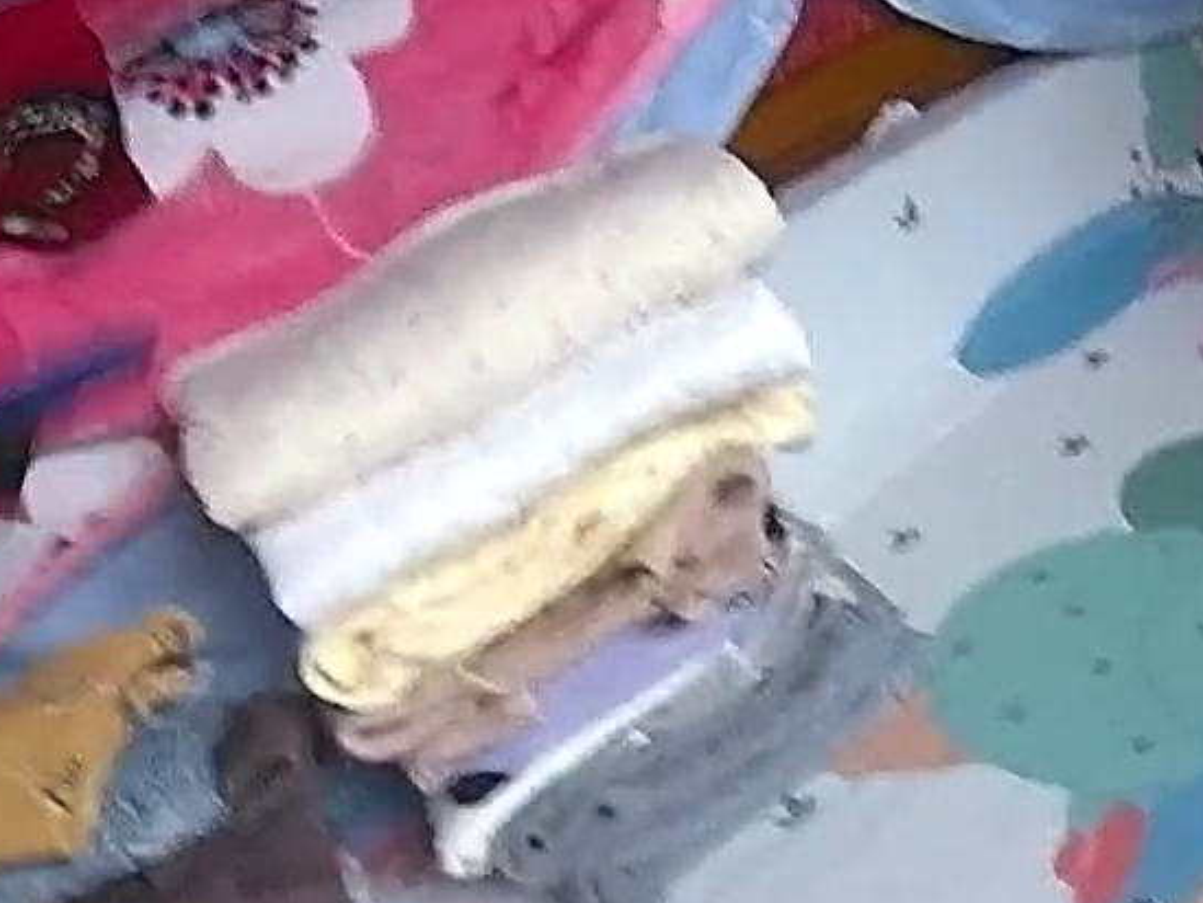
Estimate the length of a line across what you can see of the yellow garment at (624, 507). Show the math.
Physical span ≈ 28.4 cm
Edges: (313, 692), (809, 399)
Span in the image = √((809 − 313)² + (692 − 399)²) = 576 px
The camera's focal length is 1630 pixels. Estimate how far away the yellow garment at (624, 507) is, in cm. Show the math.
Depth = focal length × physical span ÷ span in the image = 1630 × 28.4 ÷ 576 = 80.4 cm
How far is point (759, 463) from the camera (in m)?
0.794
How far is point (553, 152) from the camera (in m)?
0.936
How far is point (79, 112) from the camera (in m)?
0.738
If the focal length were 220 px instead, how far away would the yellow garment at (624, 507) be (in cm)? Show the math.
Depth = focal length × physical span ÷ span in the image = 220 × 28.4 ÷ 576 = 10.8 cm
